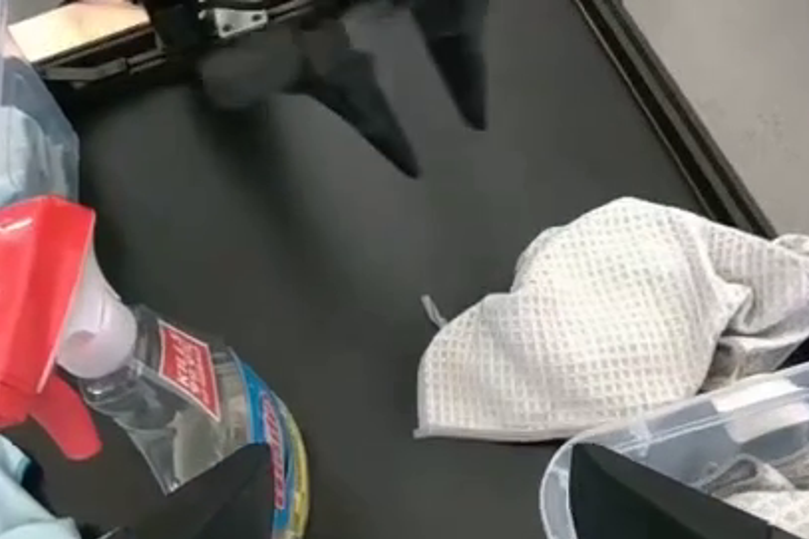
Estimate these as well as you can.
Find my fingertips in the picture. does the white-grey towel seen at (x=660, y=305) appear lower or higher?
higher
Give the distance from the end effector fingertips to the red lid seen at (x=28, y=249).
6.2 in
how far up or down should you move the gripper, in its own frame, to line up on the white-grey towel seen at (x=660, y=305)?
down by 1.9 in
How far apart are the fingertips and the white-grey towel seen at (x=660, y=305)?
12.8 in
